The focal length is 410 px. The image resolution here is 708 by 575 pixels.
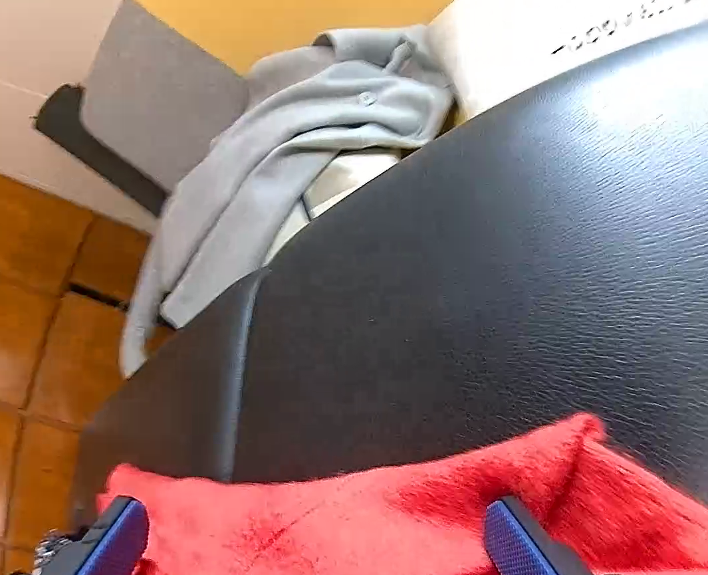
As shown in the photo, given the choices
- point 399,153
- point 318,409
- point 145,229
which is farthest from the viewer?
point 145,229

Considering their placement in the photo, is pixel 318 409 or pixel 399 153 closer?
pixel 318 409

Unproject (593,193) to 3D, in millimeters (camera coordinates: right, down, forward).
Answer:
(100, -45, 149)

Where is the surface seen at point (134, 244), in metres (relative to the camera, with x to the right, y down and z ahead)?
(-0.798, -0.191, 1.357)

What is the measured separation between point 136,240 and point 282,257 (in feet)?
4.289

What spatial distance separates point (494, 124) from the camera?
20.8cm

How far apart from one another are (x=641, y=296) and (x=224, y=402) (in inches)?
11.04

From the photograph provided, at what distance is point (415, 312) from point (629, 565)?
0.143 m

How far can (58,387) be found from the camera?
3.085 feet

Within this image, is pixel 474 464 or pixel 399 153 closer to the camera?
pixel 474 464

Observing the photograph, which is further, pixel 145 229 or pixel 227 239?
pixel 145 229

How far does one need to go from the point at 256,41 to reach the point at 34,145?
3.065 feet

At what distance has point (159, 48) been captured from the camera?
64.8cm

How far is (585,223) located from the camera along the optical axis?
0.147 meters

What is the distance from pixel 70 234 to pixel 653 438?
154.8 centimetres

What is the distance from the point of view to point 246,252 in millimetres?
607

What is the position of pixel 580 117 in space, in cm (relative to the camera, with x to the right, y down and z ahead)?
(11.1, -9.0, 16.7)

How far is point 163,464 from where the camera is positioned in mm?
341

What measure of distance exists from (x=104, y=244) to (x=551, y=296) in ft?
4.881

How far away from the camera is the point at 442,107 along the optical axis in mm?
527

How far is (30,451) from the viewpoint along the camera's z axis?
2.624 ft

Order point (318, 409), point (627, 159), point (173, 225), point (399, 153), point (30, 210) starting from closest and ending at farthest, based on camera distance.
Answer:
point (627, 159) → point (318, 409) → point (399, 153) → point (173, 225) → point (30, 210)

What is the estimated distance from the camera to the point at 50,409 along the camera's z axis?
897 millimetres
